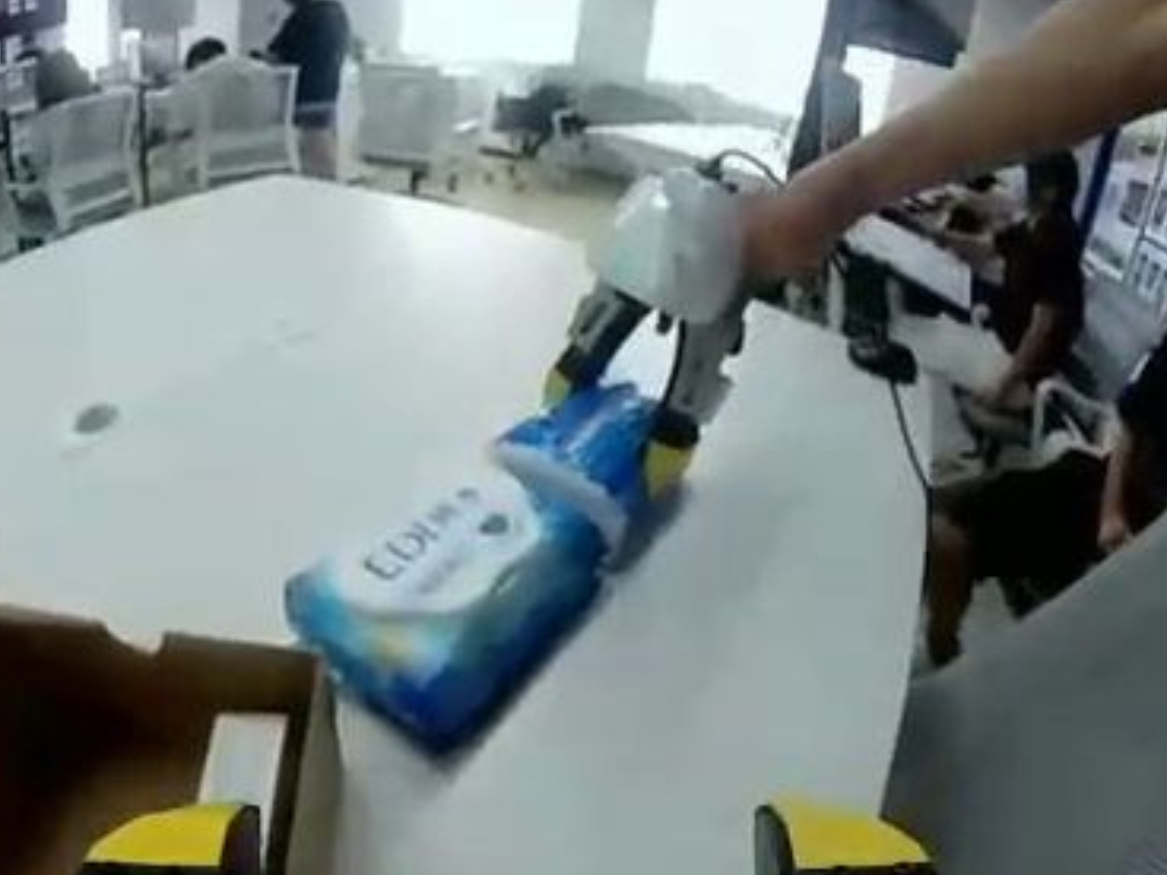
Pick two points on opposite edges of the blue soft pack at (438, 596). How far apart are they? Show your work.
True size ≈ 12.5 cm
Edge pixels: (353, 690), (530, 496)
Size in the image = √((530 - 353)² + (690 - 496)²) = 263 px
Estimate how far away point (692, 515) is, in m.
0.448
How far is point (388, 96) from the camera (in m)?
3.195
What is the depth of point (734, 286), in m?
0.317
